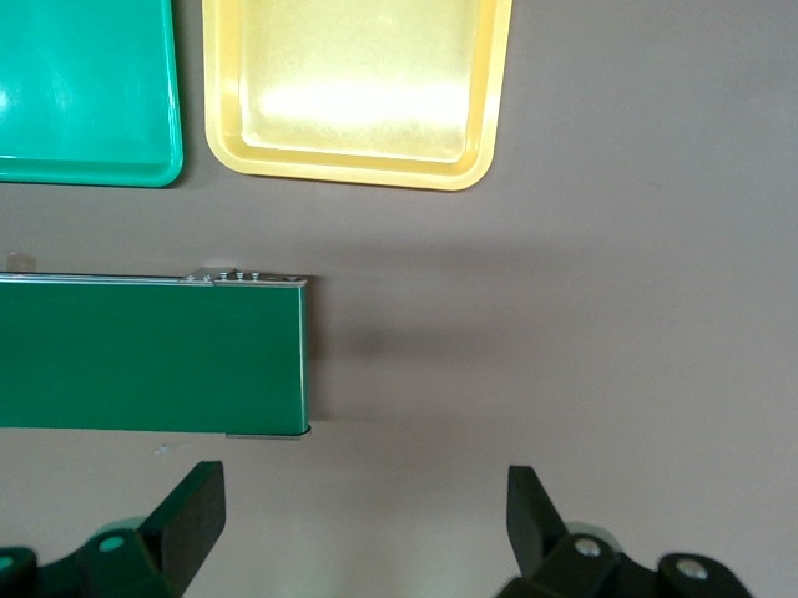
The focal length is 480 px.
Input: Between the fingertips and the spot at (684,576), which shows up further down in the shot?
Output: the spot at (684,576)
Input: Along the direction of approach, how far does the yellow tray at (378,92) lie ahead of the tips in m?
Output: 0.318 m
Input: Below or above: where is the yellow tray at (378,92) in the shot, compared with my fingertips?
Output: above
